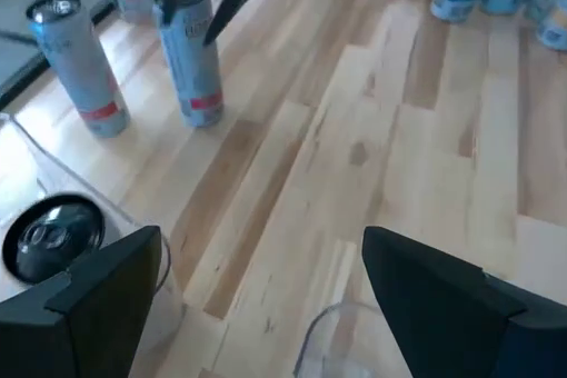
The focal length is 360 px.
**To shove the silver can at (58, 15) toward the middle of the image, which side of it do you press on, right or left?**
left

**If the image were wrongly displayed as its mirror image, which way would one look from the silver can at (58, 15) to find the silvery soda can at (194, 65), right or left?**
left

